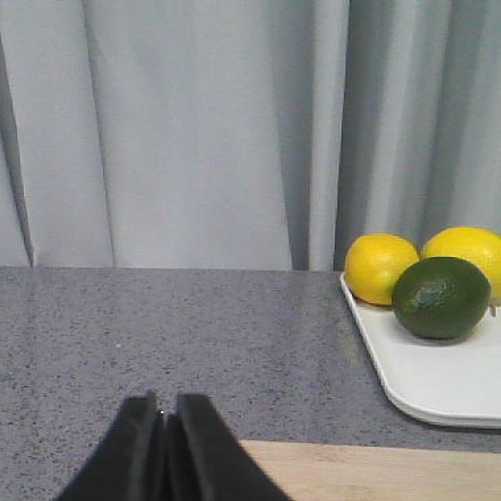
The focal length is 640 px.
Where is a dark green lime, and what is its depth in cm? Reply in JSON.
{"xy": [441, 295], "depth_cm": 49.6}
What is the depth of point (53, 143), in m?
0.647
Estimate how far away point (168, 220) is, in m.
0.684
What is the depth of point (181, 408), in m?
0.114
